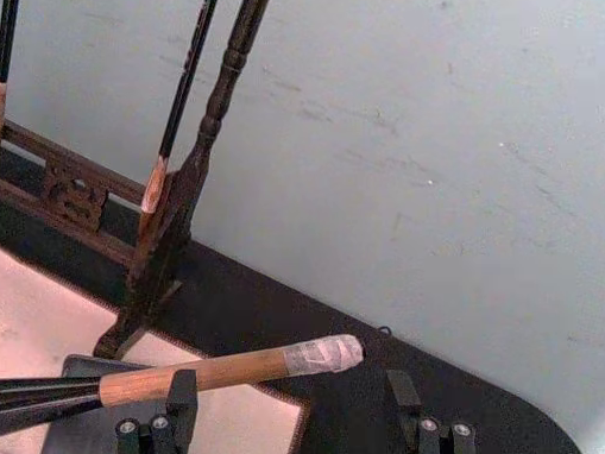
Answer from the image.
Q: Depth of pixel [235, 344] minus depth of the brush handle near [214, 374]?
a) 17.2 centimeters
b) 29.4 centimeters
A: a
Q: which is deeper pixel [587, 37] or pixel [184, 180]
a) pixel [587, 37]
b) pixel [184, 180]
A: a
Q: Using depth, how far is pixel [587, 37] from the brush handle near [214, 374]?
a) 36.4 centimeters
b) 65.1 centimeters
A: a
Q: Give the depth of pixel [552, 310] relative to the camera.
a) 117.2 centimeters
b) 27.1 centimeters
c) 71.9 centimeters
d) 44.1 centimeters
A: d
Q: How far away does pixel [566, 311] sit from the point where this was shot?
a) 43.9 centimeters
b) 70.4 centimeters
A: a
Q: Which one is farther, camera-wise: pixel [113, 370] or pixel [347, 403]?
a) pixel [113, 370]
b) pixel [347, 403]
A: b
